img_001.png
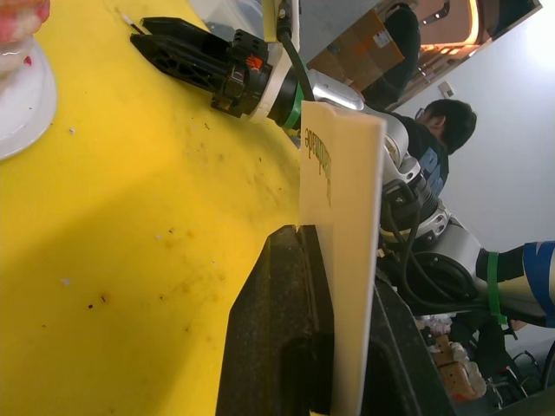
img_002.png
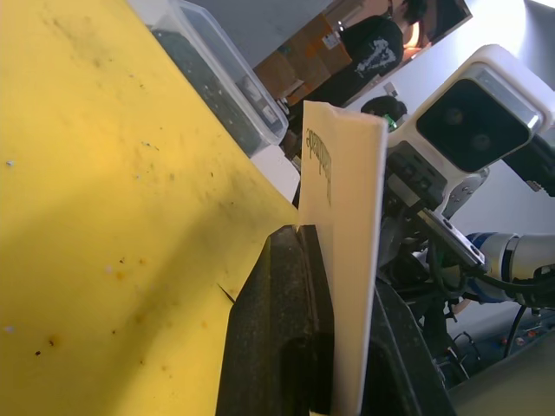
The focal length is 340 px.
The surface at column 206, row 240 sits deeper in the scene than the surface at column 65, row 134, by 4.9 cm.
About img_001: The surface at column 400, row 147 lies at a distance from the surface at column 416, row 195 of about 4.0 cm.
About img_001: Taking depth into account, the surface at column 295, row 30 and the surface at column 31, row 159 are 16.4 cm apart.
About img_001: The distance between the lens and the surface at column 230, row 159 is 22.8 cm.
